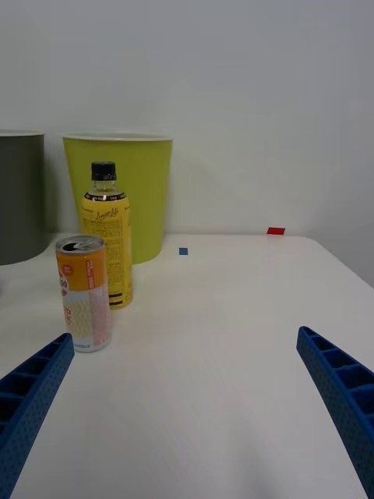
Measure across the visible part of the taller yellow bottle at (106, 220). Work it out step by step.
Actual span ≈ 20.5 cm
Opposite edges: (103, 162), (111, 309)
Apparent span = √((111 − 103)² + (309 − 162)²) = 147 px
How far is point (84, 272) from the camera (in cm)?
32.1
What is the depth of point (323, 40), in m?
0.591
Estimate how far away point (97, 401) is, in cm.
30.5
